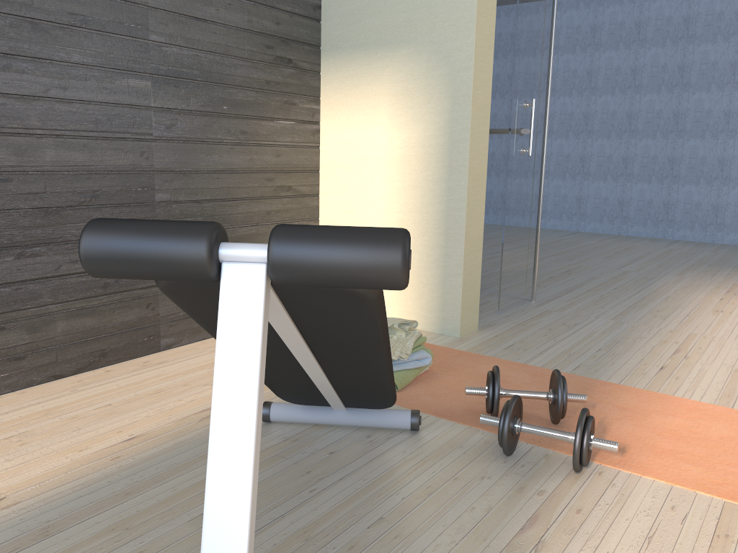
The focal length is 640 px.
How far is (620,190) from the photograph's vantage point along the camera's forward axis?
7.56 m

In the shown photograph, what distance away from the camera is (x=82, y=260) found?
0.84 meters

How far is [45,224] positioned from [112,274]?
64.0 inches

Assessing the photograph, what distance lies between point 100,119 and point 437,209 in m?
1.50

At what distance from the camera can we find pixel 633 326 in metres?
3.35

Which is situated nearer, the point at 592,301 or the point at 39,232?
the point at 39,232

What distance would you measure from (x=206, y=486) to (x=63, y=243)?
180cm

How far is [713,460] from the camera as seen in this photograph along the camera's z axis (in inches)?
72.6

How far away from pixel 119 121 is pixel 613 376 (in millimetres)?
2174

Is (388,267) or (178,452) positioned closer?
(388,267)

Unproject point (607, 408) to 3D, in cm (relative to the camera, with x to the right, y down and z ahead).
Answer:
(82, 46, 221)

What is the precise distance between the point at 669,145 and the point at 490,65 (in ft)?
16.7

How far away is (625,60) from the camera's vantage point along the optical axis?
7334mm

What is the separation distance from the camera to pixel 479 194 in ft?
9.97

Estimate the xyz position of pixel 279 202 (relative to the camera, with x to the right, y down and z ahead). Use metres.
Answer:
(-0.45, -0.37, 3.20)

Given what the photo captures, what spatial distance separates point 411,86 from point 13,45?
65.4 inches

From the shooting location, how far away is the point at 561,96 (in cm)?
781

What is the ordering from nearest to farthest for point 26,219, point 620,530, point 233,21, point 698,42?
point 620,530, point 26,219, point 233,21, point 698,42

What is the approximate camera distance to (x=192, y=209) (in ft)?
9.07

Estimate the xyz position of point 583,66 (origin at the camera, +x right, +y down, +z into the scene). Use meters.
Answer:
(2.55, -2.50, 7.61)

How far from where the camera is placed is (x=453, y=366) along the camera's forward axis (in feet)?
8.62

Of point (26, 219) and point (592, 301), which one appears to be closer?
point (26, 219)

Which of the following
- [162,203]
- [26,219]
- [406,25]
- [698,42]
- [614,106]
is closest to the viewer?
[26,219]
